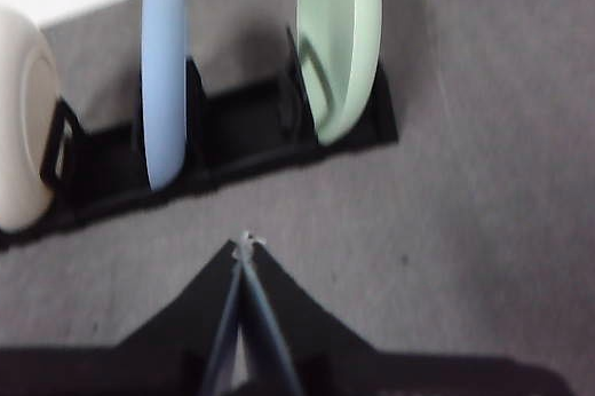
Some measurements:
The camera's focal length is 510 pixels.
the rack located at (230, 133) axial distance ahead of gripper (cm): 37
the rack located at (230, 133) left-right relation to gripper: left
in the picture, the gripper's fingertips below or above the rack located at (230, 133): below
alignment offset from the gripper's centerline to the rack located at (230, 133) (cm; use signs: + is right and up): -2, -10
